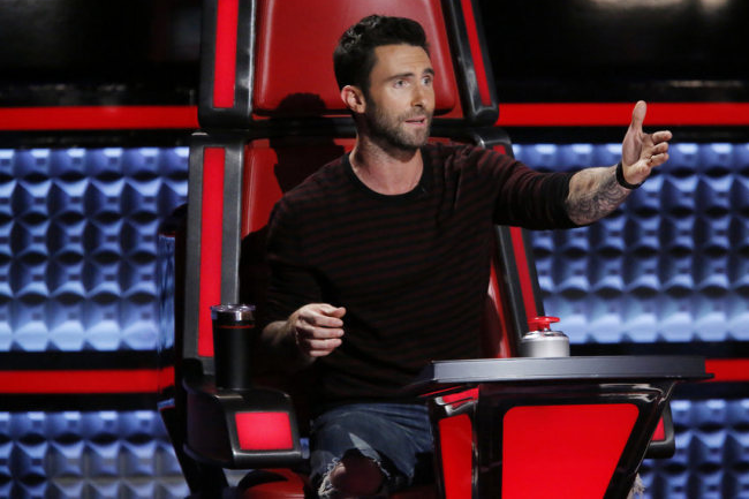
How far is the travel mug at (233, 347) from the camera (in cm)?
888.0
